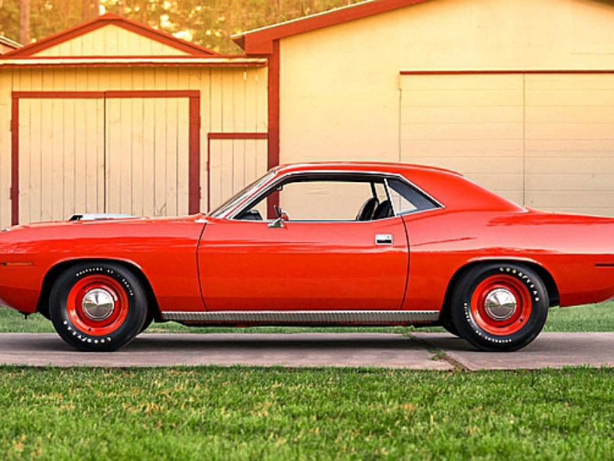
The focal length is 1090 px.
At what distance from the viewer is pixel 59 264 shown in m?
7.93

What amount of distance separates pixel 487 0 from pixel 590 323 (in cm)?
592

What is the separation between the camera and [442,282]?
25.7 ft

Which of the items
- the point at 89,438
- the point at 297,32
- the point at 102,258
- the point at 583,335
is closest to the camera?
the point at 89,438

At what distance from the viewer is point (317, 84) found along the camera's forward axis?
51.2ft

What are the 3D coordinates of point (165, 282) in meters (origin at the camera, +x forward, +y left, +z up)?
(7.86, 1.02, -0.38)

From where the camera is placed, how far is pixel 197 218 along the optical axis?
805 centimetres

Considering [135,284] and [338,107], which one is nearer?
[135,284]

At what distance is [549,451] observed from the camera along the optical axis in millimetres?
4436

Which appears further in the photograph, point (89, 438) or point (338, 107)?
point (338, 107)

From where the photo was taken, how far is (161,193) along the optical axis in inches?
620

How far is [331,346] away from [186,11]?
40883 mm

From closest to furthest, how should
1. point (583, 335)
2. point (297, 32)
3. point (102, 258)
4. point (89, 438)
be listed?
point (89, 438) < point (102, 258) < point (583, 335) < point (297, 32)

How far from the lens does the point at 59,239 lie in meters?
7.92

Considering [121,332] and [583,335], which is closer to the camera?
[121,332]

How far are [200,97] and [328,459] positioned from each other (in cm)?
1180

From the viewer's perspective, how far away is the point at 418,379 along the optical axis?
628 cm

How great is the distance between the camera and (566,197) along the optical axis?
15.5 metres

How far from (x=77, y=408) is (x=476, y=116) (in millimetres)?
11130

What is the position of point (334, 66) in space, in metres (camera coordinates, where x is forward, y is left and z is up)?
(15.61, -0.40, 2.35)

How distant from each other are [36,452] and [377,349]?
412 cm

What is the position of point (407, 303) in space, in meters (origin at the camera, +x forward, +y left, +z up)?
(7.84, -0.72, -0.53)

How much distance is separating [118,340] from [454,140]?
8.67 metres
